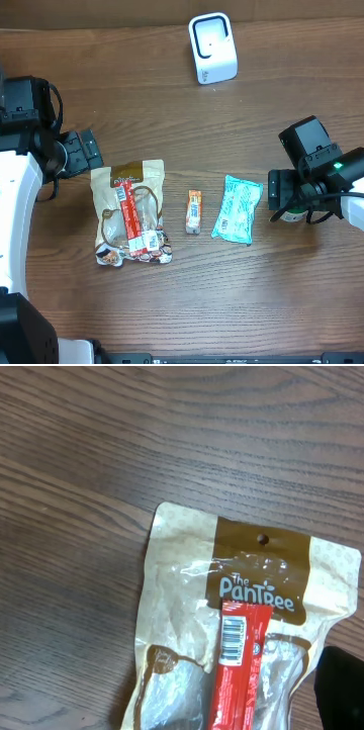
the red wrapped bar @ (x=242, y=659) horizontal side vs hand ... Right.
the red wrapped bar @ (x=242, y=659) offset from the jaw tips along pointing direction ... 0.09 meters.
